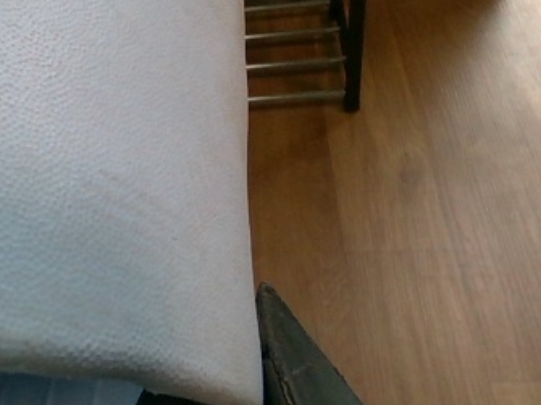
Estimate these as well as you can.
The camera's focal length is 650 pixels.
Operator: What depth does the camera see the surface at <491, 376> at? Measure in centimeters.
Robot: 58.2 cm, roughly.
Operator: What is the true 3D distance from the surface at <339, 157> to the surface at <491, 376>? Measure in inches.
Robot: Just about 10.5 in.
